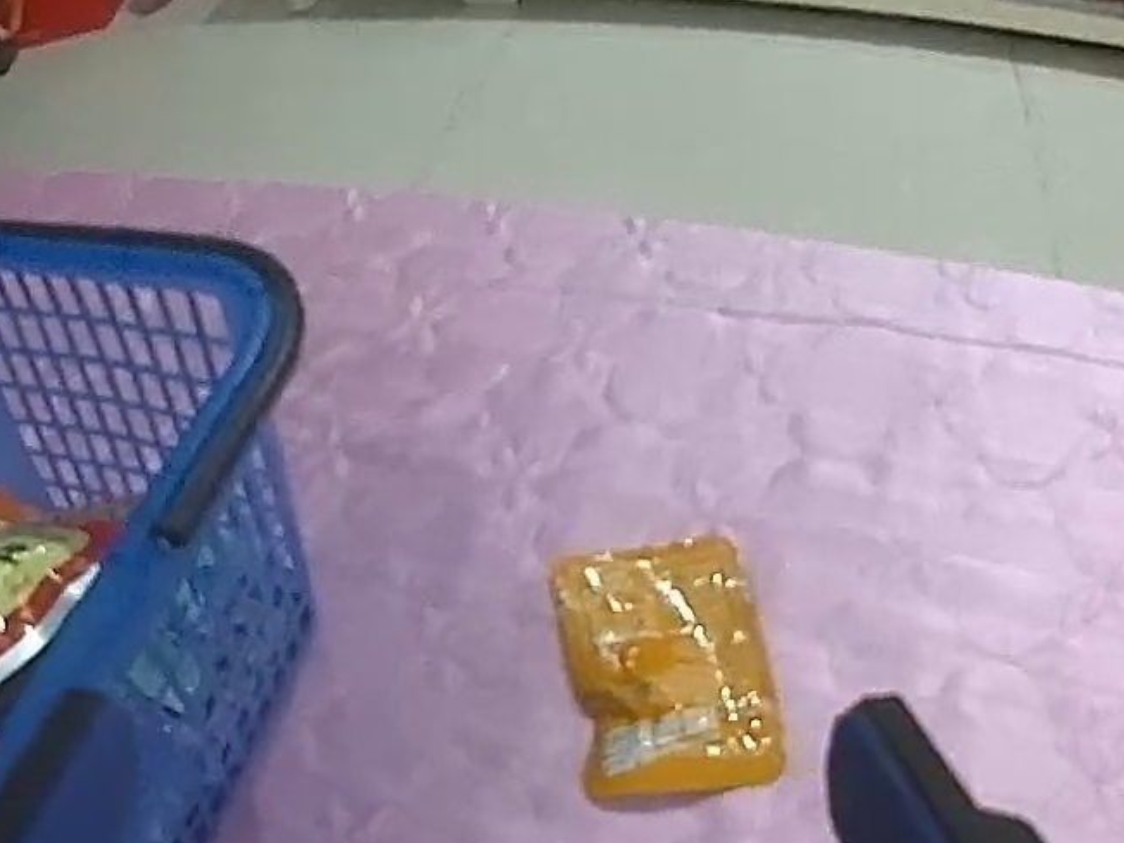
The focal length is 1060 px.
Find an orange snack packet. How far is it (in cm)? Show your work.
Pixel: (665, 667)
Endpoints: (570, 687), (769, 652)
Size in pixels = sqrt((769 - 570)**2 + (687 - 652)**2) = 202 px
True size ~ 6.2 cm
Distance = focal length * true size / size in pixels = 1060 * 6.2 / 202 = 32.5 cm
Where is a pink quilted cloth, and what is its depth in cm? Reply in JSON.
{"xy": [1079, 633], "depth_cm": 29.8}
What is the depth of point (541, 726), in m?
0.31
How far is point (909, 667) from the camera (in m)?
0.30
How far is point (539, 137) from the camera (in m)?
1.32
